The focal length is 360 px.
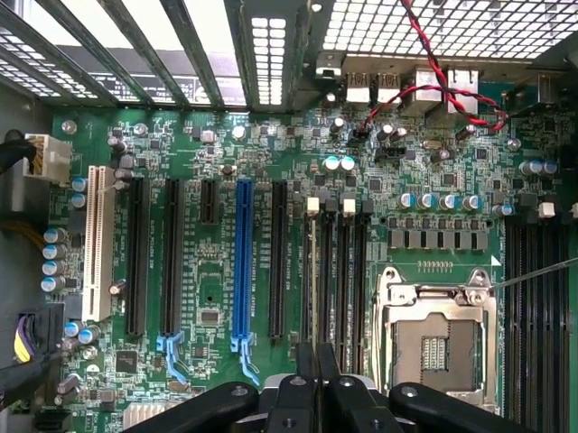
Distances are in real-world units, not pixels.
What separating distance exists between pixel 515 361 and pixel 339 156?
0.540 feet

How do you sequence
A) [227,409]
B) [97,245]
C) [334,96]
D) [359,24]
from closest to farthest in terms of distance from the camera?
1. [227,409]
2. [359,24]
3. [97,245]
4. [334,96]

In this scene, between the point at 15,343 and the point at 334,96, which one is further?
the point at 334,96

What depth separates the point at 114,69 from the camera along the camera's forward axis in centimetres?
16.6

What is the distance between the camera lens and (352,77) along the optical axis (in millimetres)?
200

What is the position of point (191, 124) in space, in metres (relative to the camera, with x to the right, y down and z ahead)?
(-0.059, -0.058, 0.213)

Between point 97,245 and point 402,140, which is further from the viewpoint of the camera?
point 402,140

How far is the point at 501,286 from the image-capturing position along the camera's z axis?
20.0 cm

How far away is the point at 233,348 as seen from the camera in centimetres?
19.6

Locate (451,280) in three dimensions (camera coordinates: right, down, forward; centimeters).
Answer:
(9.9, 3.6, 21.6)

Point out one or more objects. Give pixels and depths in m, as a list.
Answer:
- ram [313,270]: 0.198 m
- open CPU socket [437,334]: 0.212 m

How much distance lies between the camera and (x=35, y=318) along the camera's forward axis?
0.182 m

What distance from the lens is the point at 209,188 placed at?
0.207 metres

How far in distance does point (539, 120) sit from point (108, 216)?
269 millimetres

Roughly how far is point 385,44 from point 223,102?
0.092 metres

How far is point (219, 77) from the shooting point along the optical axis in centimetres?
21.6

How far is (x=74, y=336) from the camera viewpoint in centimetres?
19.9

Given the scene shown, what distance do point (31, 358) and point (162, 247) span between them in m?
0.080
